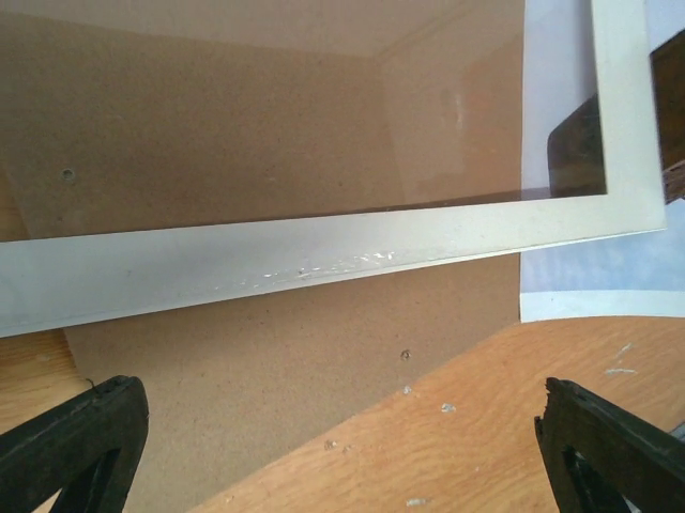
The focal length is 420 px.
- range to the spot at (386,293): 7 in
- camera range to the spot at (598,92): 10 in
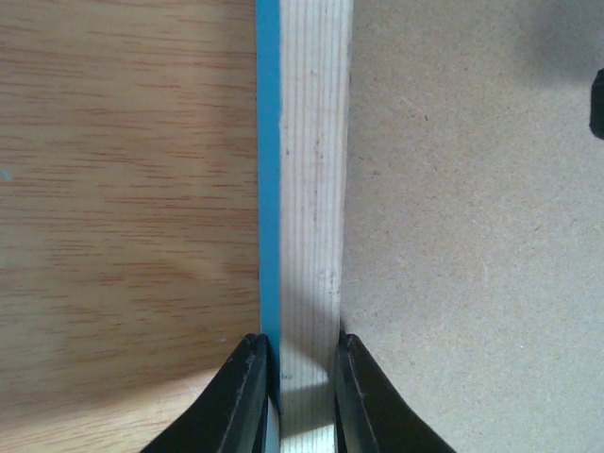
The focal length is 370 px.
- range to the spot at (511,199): 4 in
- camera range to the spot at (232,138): 3 in
